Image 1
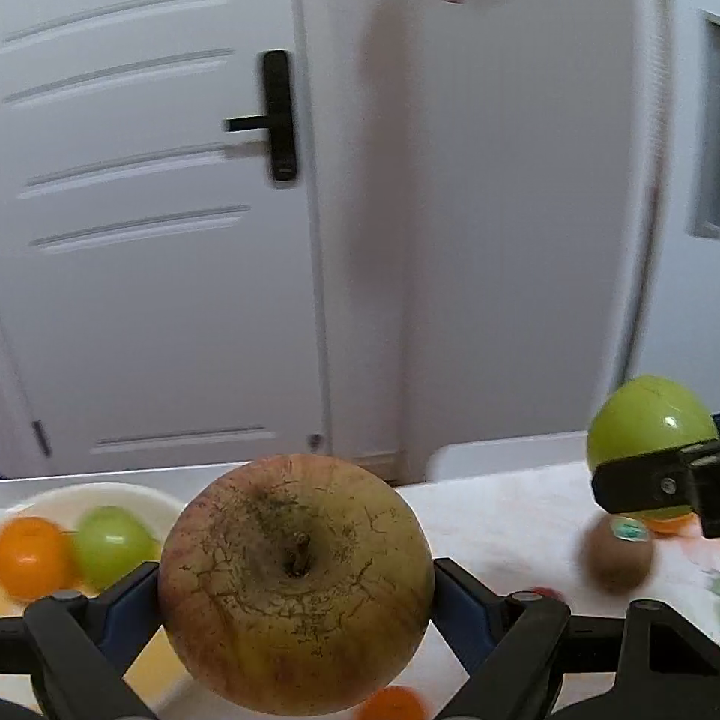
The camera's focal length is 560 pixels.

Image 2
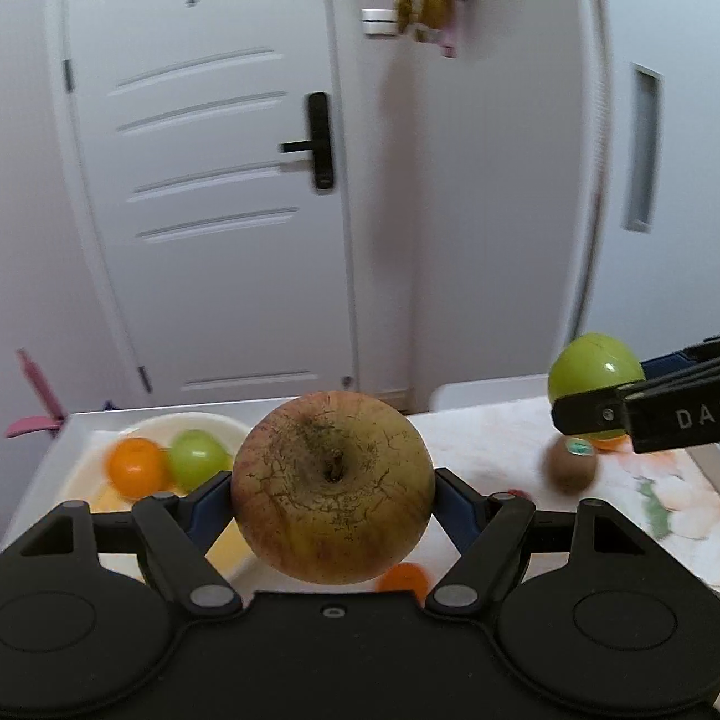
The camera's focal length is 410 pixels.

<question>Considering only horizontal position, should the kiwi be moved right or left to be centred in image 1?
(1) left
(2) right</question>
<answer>1</answer>
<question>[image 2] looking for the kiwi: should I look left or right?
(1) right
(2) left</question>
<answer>1</answer>
